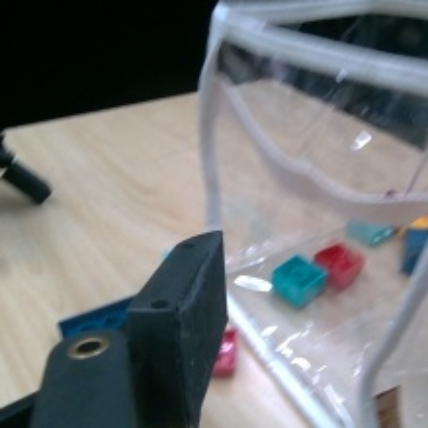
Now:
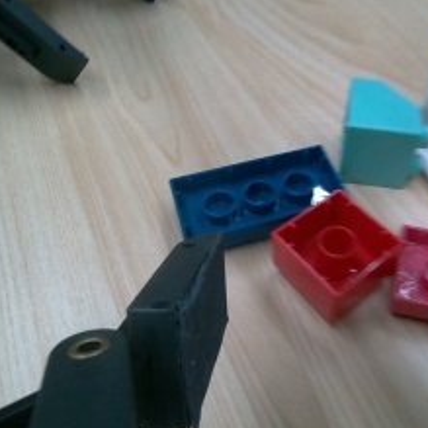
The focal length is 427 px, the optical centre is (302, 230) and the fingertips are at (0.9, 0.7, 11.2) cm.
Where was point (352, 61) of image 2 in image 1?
[177, 232]
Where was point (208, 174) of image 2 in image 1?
[81, 316]
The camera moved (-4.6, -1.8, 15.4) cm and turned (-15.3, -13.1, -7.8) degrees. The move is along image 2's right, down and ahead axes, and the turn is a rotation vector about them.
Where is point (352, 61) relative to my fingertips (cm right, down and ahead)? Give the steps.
In image 1: (177, 232)
Lens distortion: small
Corrected for the turn = (177, 232) rotated by (15.3, 13.1, 7.8) degrees = (284, 107)
Parallax in x = 284 - 352 = -68 px
Pixels from centre = 284 - 302 = -18 px
Depth = (focal length · move right - pixels from centre · move ahead) / parallax = (427 · (-4.6) - (-18) · 15.4) / (-68) = (-1964.2 - (-277.2)) / (-68) = -1687 / (-68) = 24.8 cm
Right of the camera = (x - centre x) · depth / focal length = (352 - 302) · 24.8 / 427 = 2.9 cm
Down from the camera = (y - centre y) · depth / focal length = (61 - 230) · 24.8 / 427 = -9.8 cm
From the fingertips = (right, down, depth) - fingertips = (2.9, -9.8, 24.8) - (0.9, 0.7, 11.2) = (2.0, -10.5, 13.6) cm
Is that point where the fingertips would close? no
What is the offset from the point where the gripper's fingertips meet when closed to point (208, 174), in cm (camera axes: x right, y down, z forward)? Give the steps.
In image 1: (81, 316)
Lens distortion: small, but the point shifts too little to triangulate reliably
Estimated depth ≈ 16.7 cm
Right of the camera = (x - centre x) · depth / focal length = (208 - 302) · 16.7 / 427 = -3.7 cm
Down from the camera = (y - centre y) · depth / focal length = (174 - 230) · 16.7 / 427 = -2.2 cm
From the fingertips = (right, down, depth) - fingertips = (-3.7, -2.2, 16.7) - (0.9, 0.7, 11.2) = (-4.6, -2.9, 5.5) cm
Is that point where the fingertips would close? no
